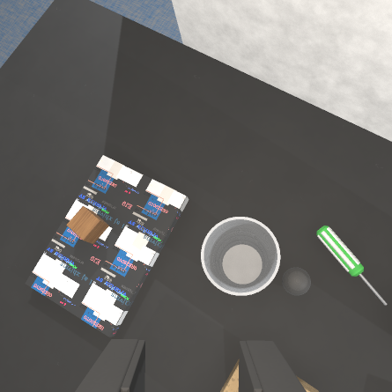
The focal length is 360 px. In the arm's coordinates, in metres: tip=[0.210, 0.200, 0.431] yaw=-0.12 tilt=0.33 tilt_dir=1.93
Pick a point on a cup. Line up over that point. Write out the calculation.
Cup: at (241, 255)
Going straight down, the gripper lands at: (236, 315)
Gap right in the picture ~ 0.007 m
Gap up in the picture ~ 0.075 m
Picture right, in the arm's axes = (cos(yaw), sin(yaw)) = (cos(-0.12), sin(-0.12)) = (0.993, -0.120)
Picture up, in the arm's axes = (-sin(yaw), cos(yaw)) = (0.120, 0.993)
Move = gap right * picture right + gap up * picture up = 0.007 * (0.993, -0.120) + 0.075 * (0.120, 0.993) = (0.016, 0.074) m
Goal = tip + move = (0.210, 0.200) + (0.016, 0.074) = (0.226, 0.274) m
Distance to move = sqrt(0.016**2 + 0.074**2) = 0.076 m
Already lined up (within 0.02 m)? 0.076 >= 0.02, so no
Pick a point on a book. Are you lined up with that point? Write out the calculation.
Book: at (119, 251)
Going straight down, the gripper lands at: (236, 315)
Gap right in the picture ~ -0.156 m
Gap up in the picture ~ 0.081 m
Picture right, in the arm's axes = (cos(yaw), sin(yaw)) = (cos(-0.12), sin(-0.12)) = (0.993, -0.120)
Picture up, in the arm's axes = (-sin(yaw), cos(yaw)) = (0.120, 0.993)
Move = gap right * picture right + gap up * picture up = -0.156 * (0.993, -0.120) + 0.081 * (0.120, 0.993) = (-0.145, 0.099) m
Goal = tip + move = (0.210, 0.200) + (-0.145, 0.099) = (0.065, 0.299) m
Distance to move = sqrt((-0.145)**2 + 0.099**2) = 0.176 m
Lined up (within 0.02 m)? 0.176 >= 0.02, so no
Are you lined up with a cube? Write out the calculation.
Cube: at (87, 225)
Going straight down, the gripper lands at: (236, 315)
Gap right in the picture ~ -0.189 m
Gap up in the picture ~ 0.111 m
Picture right, in the arm's axes = (cos(yaw), sin(yaw)) = (cos(-0.12), sin(-0.12)) = (0.993, -0.120)
Picture up, in the arm's axes = (-sin(yaw), cos(yaw)) = (0.120, 0.993)
Move = gap right * picture right + gap up * picture up = -0.189 * (0.993, -0.120) + 0.111 * (0.120, 0.993) = (-0.174, 0.133) m
Goal = tip + move = (0.210, 0.200) + (-0.174, 0.133) = (0.036, 0.333) m
Distance to move = sqrt((-0.174)**2 + 0.133**2) = 0.219 m
Lined up (within 0.02 m)? 0.219 >= 0.02, so no
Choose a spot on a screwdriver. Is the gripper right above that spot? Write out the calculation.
Screwdriver: at (344, 255)
Going straight down, the gripper lands at: (236, 315)
Gap right in the picture ~ 0.132 m
Gap up in the picture ~ 0.074 m
Picture right, in the arm's axes = (cos(yaw), sin(yaw)) = (cos(-0.12), sin(-0.12)) = (0.993, -0.120)
Picture up, in the arm's axes = (-sin(yaw), cos(yaw)) = (0.120, 0.993)
Move = gap right * picture right + gap up * picture up = 0.132 * (0.993, -0.120) + 0.074 * (0.120, 0.993) = (0.140, 0.058) m
Goal = tip + move = (0.210, 0.200) + (0.140, 0.058) = (0.350, 0.258) m
Distance to move = sqrt(0.140**2 + 0.058**2) = 0.152 m
Lined up (within 0.02 m)? 0.152 >= 0.02, so no
